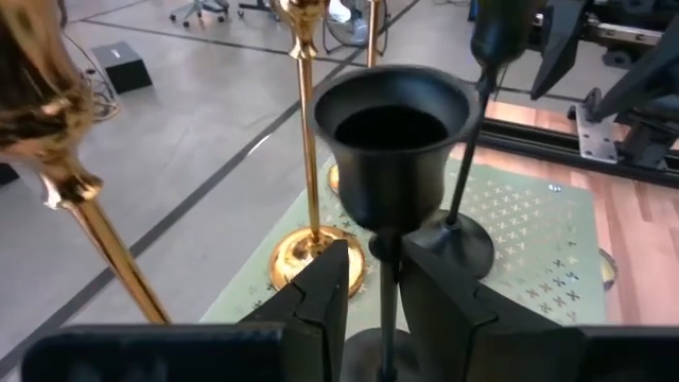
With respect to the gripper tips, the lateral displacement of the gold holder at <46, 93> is 64 mm left.
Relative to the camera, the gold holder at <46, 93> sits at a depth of 62 mm.
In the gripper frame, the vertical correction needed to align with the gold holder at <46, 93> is 51 mm up.
